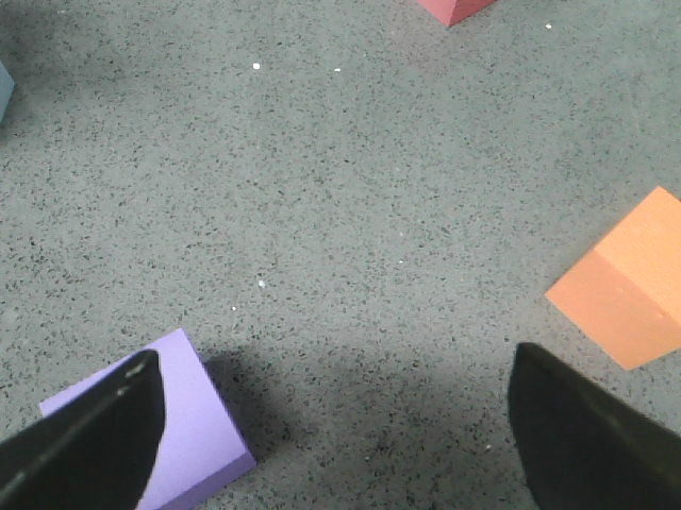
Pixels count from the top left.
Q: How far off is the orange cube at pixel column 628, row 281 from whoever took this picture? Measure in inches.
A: The distance between the lens and the orange cube at pixel column 628, row 281 is 10.0 in.
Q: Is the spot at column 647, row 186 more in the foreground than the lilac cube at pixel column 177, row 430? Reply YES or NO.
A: NO.
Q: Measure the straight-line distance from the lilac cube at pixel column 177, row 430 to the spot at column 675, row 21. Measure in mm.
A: A string stretched from the lilac cube at pixel column 177, row 430 to the spot at column 675, row 21 would measure 484 mm.
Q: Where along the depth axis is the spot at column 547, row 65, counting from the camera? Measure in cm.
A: Measured from the camera, the spot at column 547, row 65 is 39.9 cm away.
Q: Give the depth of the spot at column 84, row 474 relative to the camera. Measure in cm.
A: The spot at column 84, row 474 has a depth from the camera of 8.2 cm.
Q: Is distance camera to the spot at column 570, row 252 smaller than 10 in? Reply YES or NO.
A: NO.
